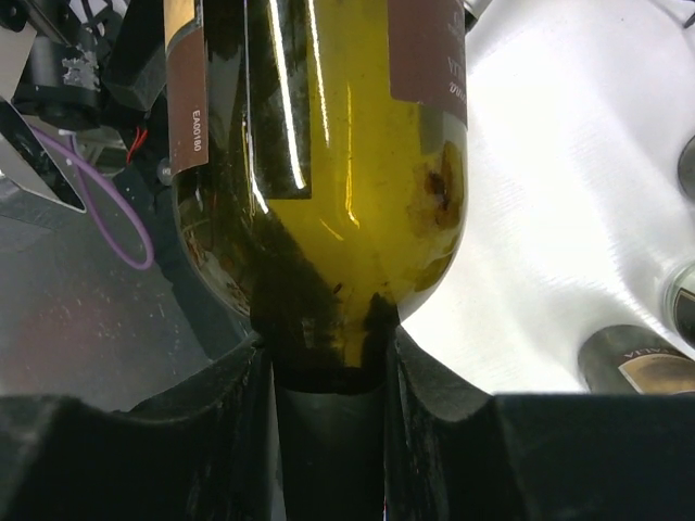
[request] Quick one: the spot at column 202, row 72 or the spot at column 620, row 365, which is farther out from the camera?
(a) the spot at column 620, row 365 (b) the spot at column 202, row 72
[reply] a
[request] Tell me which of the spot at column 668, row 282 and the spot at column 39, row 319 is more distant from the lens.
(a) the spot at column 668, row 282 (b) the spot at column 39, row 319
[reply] b
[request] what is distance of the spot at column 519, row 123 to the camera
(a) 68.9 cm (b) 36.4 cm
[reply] b
